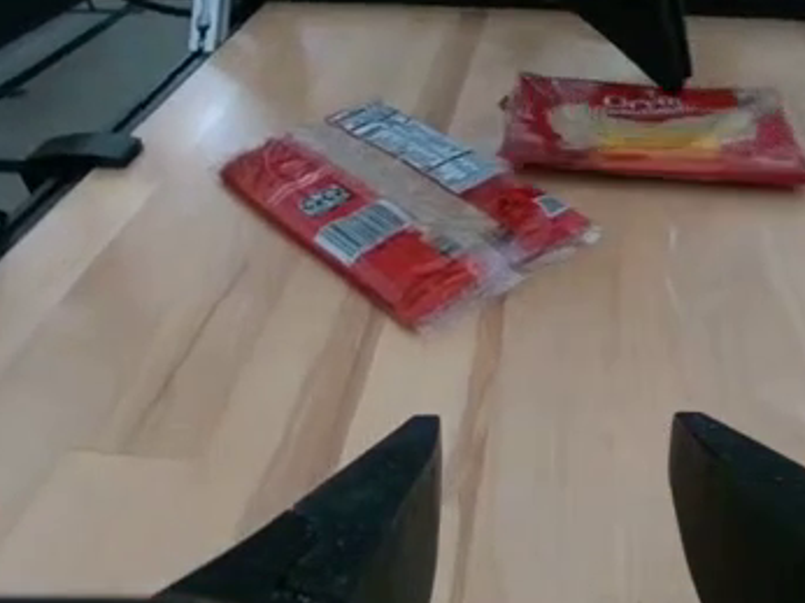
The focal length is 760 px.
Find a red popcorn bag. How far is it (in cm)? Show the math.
Location: (603, 126)
Edge pixels: (505, 121), (802, 139)
Size in the image = √((802 − 505)² + (139 − 121)²) = 298 px
True size ≈ 15.4 cm
Distance from the camera = focal length × true size ÷ size in the image = 760 × 15.4 ÷ 298 = 39.3 cm
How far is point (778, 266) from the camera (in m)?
0.32
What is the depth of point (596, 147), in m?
0.38
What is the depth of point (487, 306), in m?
0.30
